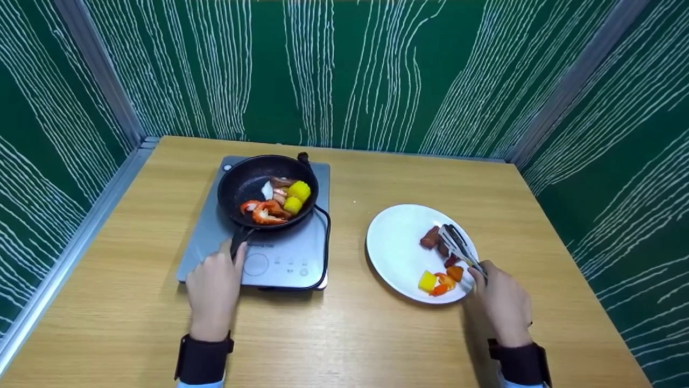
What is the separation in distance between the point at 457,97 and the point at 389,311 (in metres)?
0.598

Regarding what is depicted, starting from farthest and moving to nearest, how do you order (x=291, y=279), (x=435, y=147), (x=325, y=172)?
1. (x=435, y=147)
2. (x=325, y=172)
3. (x=291, y=279)

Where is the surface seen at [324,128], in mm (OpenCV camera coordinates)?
(-21, -206, 865)

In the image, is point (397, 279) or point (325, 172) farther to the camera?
point (325, 172)

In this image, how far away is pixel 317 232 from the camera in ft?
2.010

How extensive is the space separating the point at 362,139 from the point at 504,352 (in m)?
0.649

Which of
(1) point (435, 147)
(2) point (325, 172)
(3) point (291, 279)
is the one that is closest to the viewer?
(3) point (291, 279)

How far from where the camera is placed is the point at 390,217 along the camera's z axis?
2.224 ft

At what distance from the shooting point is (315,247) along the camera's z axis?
0.587 meters

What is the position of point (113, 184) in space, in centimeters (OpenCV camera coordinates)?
(-58.0, -3.1, 75.4)

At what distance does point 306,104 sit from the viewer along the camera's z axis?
0.796 meters

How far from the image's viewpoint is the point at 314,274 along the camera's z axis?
545 millimetres

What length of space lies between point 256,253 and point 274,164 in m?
0.221

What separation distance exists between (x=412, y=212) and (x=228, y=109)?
1.902 feet

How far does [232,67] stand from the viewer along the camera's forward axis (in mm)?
715

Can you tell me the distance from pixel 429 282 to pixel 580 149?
0.565 meters

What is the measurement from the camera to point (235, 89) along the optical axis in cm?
76.1

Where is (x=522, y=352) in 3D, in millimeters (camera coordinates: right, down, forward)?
(290, 236, 431)

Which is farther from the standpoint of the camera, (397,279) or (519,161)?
(519,161)

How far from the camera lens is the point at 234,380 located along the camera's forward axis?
46.2 cm

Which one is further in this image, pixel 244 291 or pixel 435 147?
pixel 435 147

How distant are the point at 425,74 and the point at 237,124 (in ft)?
1.892

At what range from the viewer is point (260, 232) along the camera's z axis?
0.600m
